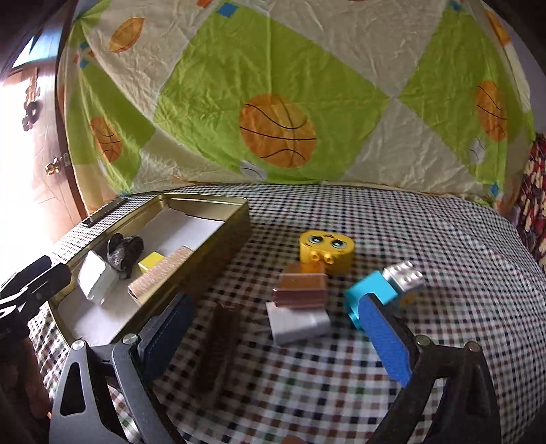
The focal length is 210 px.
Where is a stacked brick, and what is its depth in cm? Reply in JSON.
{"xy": [300, 288], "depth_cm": 15.9}
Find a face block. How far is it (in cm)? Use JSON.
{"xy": [325, 250], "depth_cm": 21.9}
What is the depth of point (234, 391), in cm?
12.5
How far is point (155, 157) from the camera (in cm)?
46.7
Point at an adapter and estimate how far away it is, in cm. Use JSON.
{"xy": [298, 324], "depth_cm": 15.6}
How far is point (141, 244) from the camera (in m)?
0.266
